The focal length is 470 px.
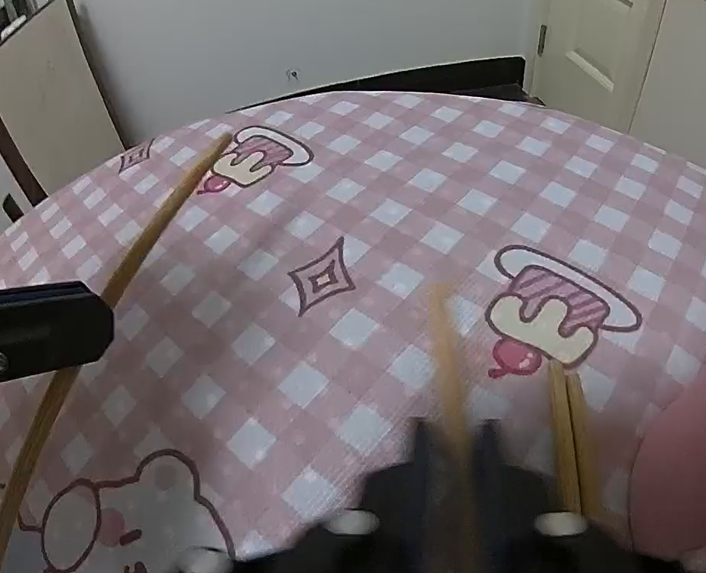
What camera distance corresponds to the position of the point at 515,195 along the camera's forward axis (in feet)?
0.58

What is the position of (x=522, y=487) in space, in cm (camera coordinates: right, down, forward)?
(3.3, 4.1, 8.5)

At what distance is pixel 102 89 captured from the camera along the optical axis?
4.054 feet

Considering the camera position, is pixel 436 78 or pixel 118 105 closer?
pixel 118 105

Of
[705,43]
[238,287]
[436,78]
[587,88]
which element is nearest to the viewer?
[238,287]

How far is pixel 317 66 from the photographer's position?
138.1 centimetres

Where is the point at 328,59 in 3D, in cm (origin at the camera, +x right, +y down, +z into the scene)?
(-10.2, -71.0, 136.7)

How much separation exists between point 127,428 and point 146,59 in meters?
1.42

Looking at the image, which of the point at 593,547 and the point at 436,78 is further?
the point at 436,78

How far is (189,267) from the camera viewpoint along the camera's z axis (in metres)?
0.18

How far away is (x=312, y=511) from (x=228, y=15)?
1413 millimetres

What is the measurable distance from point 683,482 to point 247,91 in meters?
1.53

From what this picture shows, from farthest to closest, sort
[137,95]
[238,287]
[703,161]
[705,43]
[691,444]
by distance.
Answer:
[137,95] > [703,161] > [705,43] > [238,287] > [691,444]

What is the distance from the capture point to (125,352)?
158 mm

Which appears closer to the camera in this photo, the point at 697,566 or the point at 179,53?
the point at 697,566

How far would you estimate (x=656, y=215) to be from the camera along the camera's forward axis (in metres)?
0.16

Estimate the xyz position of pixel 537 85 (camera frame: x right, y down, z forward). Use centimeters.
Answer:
(60.1, -70.6, 143.1)

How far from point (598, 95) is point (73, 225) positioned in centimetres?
133.0

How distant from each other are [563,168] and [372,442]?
0.460ft

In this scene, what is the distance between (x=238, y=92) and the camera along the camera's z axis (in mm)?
1391

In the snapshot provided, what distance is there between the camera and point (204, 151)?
22.8 centimetres

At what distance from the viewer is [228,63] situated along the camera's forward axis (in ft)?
4.28

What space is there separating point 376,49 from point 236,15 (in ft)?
1.50
